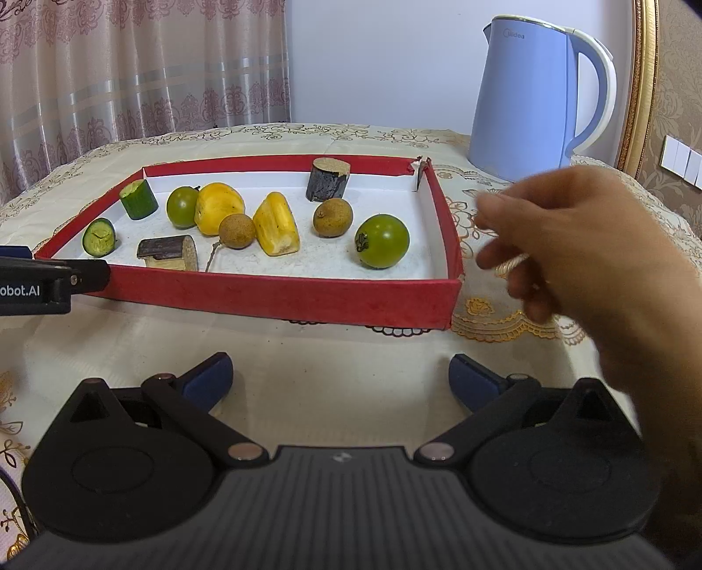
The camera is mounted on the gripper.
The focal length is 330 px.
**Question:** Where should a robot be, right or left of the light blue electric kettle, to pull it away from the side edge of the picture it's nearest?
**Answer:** left

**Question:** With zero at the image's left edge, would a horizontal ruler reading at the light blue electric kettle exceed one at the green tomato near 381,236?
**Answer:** yes

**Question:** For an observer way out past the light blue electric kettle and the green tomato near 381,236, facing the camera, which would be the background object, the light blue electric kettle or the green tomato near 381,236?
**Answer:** the green tomato

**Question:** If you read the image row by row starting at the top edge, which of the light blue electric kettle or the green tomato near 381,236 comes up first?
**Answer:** the light blue electric kettle

